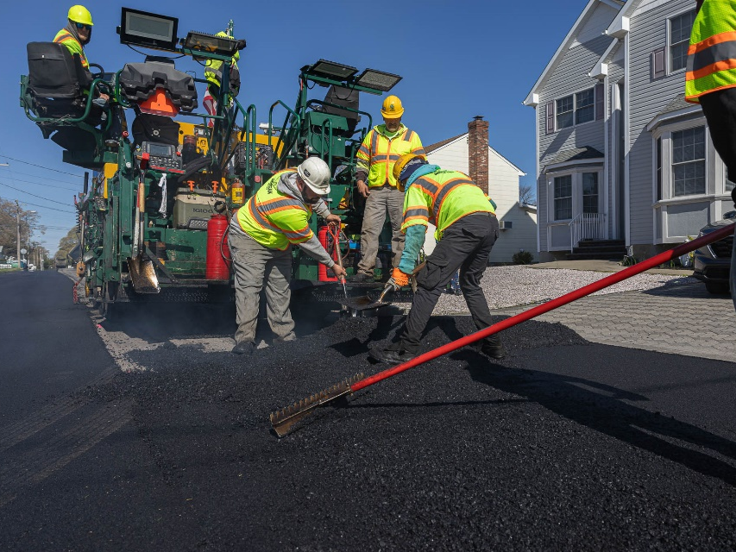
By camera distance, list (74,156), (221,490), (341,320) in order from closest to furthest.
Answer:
(221,490) < (341,320) < (74,156)

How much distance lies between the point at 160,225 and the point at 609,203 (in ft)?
43.1

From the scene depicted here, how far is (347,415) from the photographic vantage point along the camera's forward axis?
3083 mm

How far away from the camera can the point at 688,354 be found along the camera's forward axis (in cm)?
455

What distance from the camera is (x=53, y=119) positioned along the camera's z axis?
673cm

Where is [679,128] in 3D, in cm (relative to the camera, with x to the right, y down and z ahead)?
(698, -332, 1258)

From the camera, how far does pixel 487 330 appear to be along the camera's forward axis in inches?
113

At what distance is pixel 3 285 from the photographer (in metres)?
18.7

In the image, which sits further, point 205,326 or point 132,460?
point 205,326

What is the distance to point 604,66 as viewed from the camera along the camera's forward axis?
1584 centimetres

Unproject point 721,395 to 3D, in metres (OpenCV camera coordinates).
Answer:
(2.07, 0.70, 3.28)

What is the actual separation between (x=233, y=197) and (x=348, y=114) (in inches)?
72.5

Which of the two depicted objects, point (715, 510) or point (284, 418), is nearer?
point (715, 510)

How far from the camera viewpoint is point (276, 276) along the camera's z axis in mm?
5666

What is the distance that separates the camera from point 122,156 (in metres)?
6.35

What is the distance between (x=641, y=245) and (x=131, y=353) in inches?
501

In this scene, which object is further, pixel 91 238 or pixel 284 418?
pixel 91 238

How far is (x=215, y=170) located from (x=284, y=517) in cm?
602

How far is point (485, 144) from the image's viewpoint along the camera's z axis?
68.7 feet

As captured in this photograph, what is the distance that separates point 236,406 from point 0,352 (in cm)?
374

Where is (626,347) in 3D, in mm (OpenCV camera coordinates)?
(2304, 633, 5003)

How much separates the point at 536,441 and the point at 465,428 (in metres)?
0.37

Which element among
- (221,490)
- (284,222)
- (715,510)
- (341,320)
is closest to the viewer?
(715,510)
